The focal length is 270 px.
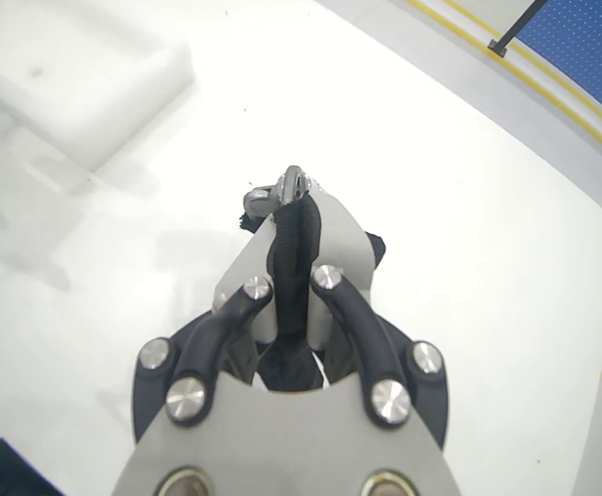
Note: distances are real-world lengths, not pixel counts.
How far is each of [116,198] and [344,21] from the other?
1.309ft

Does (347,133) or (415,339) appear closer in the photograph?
(415,339)

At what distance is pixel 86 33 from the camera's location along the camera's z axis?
10.24 inches

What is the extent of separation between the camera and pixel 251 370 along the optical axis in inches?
3.35

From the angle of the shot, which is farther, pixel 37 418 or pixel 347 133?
pixel 347 133

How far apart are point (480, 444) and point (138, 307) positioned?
0.329 metres

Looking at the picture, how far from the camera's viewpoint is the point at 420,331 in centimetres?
27.2

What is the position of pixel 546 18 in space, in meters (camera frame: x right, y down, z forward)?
(1.624, -1.490, 1.511)

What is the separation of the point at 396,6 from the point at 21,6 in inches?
87.82

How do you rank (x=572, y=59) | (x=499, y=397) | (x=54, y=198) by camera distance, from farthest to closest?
(x=572, y=59) → (x=499, y=397) → (x=54, y=198)

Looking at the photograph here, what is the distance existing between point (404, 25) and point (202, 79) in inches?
80.26

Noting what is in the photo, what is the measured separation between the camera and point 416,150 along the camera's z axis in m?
0.330

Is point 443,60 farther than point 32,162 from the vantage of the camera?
Yes

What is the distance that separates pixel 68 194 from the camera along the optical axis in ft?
0.752

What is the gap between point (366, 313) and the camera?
3.06 inches

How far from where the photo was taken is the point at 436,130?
347 mm

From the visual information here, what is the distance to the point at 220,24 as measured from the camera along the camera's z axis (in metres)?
0.314

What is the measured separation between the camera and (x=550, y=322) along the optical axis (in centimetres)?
31.0

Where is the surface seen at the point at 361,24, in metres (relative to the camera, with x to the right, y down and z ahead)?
(0.395, -1.417, 1.556)

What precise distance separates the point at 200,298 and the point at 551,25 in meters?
2.645

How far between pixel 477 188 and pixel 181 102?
370 mm

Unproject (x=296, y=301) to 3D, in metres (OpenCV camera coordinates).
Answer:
(-0.001, 0.020, 0.104)

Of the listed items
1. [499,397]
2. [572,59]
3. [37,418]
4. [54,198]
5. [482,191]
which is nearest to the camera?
[37,418]
